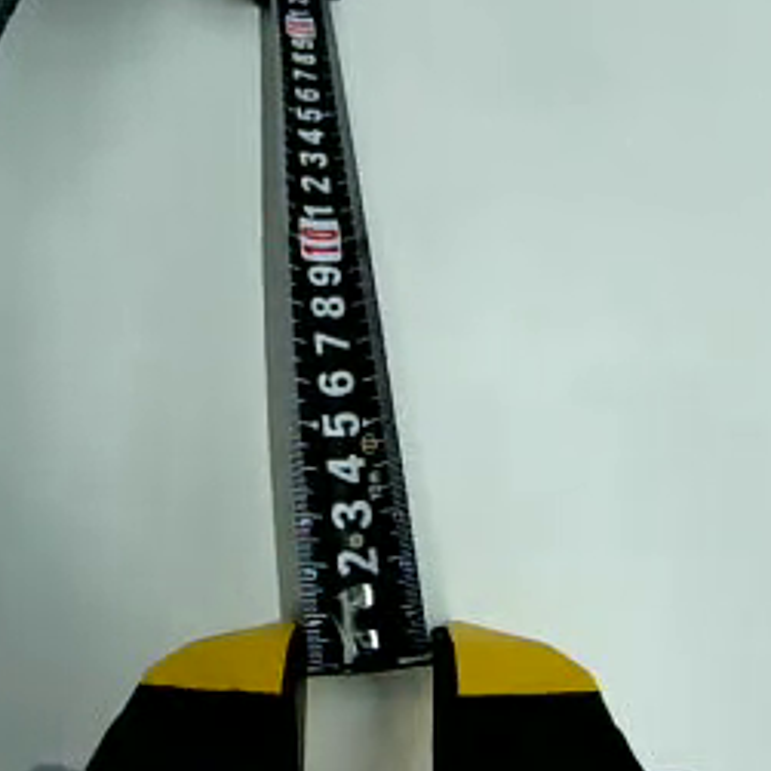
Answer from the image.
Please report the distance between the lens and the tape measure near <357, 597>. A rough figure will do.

Looks like 12 cm.

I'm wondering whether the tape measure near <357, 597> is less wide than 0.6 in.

No.

